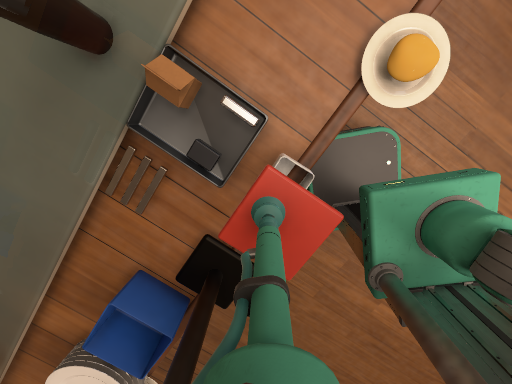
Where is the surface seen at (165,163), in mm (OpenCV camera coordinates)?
(-231, -73, 601)

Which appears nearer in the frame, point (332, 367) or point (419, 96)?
point (419, 96)

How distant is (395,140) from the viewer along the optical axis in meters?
1.209

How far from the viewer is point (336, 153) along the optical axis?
1.244 meters

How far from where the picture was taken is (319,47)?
510mm

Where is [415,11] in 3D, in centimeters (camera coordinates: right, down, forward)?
(32.2, -36.5, 47.5)

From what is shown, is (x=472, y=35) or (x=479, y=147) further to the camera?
(x=479, y=147)

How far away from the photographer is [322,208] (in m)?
0.220

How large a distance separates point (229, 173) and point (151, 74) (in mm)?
264

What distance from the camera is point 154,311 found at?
23.92 inches

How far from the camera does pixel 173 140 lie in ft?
1.897

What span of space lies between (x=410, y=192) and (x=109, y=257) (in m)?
0.835

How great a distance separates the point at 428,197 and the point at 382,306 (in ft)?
5.240

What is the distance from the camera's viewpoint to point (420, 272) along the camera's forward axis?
0.629 m

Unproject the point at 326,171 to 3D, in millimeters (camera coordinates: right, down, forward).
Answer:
(382, -111, 1273)

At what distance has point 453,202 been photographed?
0.556m

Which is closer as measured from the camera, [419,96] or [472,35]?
[419,96]

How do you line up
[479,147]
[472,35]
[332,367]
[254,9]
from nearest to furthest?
1. [254,9]
2. [472,35]
3. [479,147]
4. [332,367]

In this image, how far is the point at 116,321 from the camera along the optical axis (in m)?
0.705

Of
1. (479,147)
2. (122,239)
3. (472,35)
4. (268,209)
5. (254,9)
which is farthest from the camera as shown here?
(479,147)

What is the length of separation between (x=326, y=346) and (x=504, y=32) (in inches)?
93.06

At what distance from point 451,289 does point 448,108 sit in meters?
1.241

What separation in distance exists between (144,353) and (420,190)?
86.7 cm
